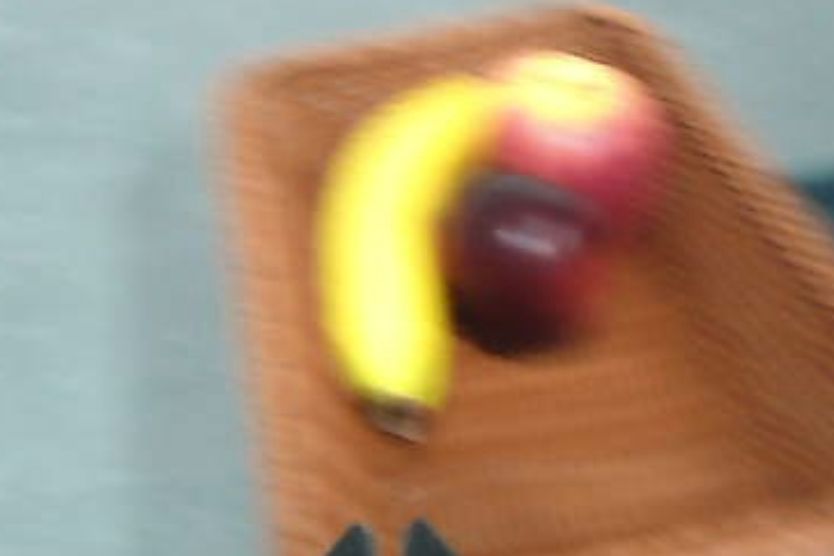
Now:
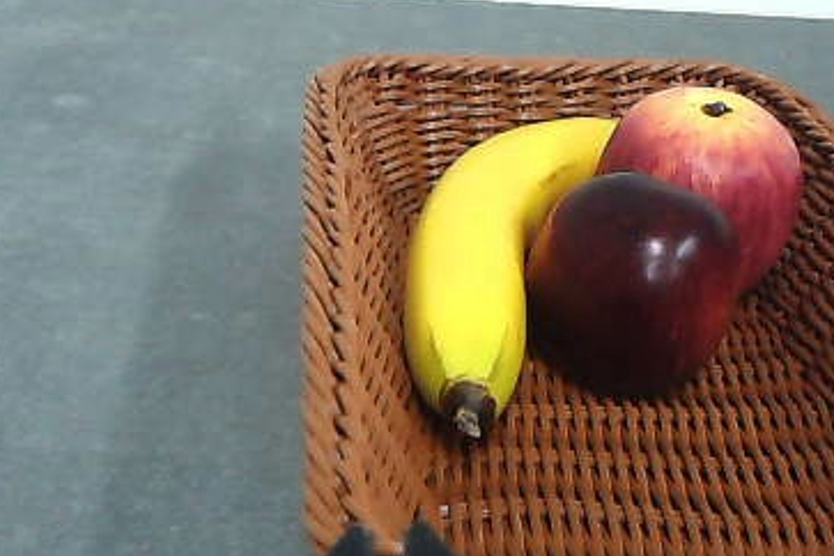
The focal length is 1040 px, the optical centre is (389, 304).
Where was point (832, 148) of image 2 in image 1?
[682, 104]
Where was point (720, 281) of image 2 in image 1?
[594, 263]
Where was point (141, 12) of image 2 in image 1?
out of view
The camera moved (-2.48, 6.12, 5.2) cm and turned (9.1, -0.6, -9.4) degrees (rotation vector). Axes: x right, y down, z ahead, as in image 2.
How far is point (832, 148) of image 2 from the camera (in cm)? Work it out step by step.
Match in image 1: (682, 104)
Lens distortion: small
With the camera's turn undone = (682, 104) rotated by (-9.1, 0.6, 9.4) degrees = (705, 321)
Disparity in y = 321 - 148 = 173 px
Pixels from centre = 321 - 304 = 17 px
Depth = (focal length * move down - pixels from centre * move ahead) / disparity = (1040 * 6.12 - 17 * 5.2) / 173 = (6364.8 - 88.4) / 173 = 6276.4 / 173 = 36.3 cm
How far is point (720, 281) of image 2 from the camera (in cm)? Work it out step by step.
Match in image 1: (594, 263)
Lens distortion: small
With the camera's turn undone = (594, 263) rotated by (-9.1, 0.6, 9.4) degrees = (598, 464)
Disparity in y = 464 - 281 = 183 px
Pixels from centre = 464 - 304 = 160 px
Depth = (focal length * move down - pixels from centre * move ahead) / disparity = (1040 * 6.12 - 160 * 5.2) / 183 = (6364.8 - 832) / 183 = 5532.8 / 183 = 30.2 cm
